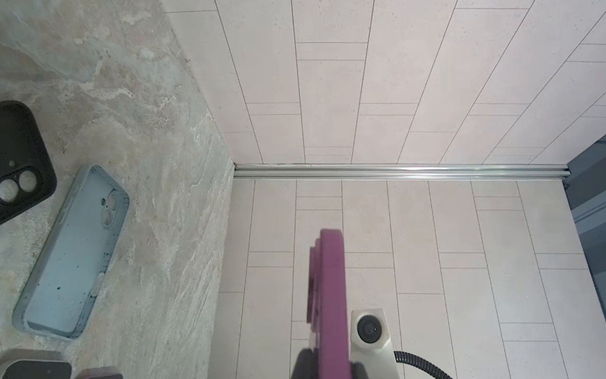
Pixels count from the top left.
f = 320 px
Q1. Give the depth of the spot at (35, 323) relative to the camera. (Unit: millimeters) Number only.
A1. 279

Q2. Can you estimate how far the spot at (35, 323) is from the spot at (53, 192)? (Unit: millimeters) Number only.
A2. 102

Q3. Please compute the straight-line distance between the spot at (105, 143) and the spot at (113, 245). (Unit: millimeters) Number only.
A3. 106

